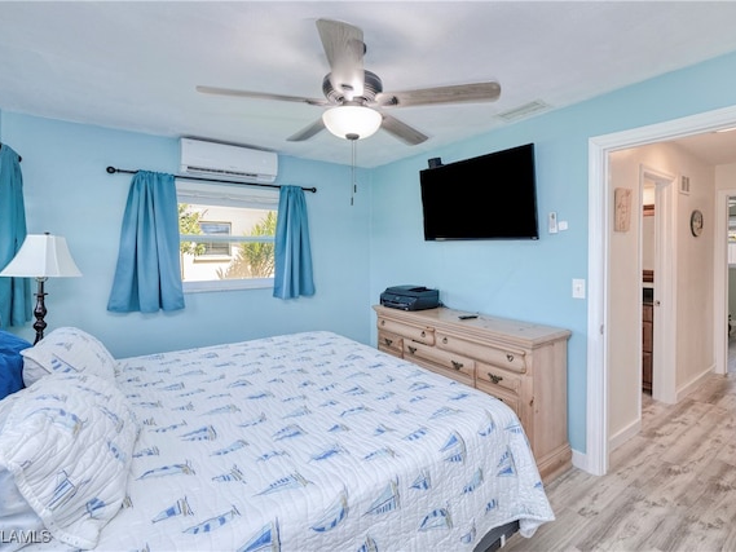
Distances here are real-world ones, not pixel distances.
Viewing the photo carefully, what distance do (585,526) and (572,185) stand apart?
77.9 inches

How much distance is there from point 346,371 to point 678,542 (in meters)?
1.84

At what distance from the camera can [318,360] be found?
2.50 m

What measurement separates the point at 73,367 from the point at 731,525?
3318mm

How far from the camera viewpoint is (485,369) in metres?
2.62

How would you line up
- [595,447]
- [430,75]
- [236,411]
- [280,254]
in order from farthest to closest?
[280,254], [595,447], [430,75], [236,411]

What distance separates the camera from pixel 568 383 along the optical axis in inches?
102

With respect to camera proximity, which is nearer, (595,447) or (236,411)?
(236,411)

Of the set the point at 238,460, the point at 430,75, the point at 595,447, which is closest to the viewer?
the point at 238,460

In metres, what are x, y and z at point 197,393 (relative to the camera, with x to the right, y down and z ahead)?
(-0.85, 0.59, 1.97)

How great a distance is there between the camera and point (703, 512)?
2.07 m

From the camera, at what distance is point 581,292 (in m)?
2.51

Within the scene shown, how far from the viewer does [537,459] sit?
2406 mm

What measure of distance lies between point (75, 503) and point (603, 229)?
2.73 m

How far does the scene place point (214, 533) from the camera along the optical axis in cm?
100

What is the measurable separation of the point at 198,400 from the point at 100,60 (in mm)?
1765

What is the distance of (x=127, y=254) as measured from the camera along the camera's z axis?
309 cm

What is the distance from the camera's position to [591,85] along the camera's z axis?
223cm

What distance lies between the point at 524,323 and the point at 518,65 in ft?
5.52

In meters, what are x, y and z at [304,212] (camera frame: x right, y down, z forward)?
(-0.63, -0.63, 3.90)

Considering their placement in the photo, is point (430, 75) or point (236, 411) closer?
point (236, 411)

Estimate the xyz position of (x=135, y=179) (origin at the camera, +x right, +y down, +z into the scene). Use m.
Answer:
(-1.84, -0.77, 3.12)
